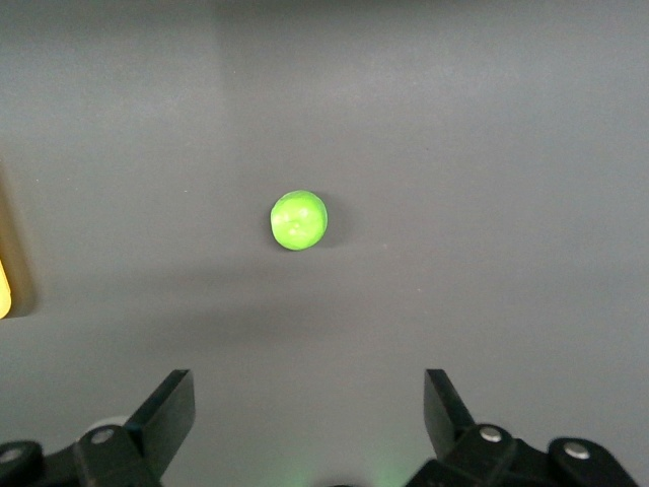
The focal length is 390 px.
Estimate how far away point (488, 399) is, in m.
0.631
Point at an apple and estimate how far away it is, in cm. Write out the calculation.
Position in the image: (300, 221)
Edges: (272, 230), (327, 209)
Size in pixels = sqrt((327 - 272)^2 + (230 - 209)^2) = 59 px
Physical size: about 7.8 cm
Distance from the camera = focal length * physical size / size in pixels = 390 * 7.8 / 59 = 51.6 cm
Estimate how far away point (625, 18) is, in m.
0.494
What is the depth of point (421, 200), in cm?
55.2
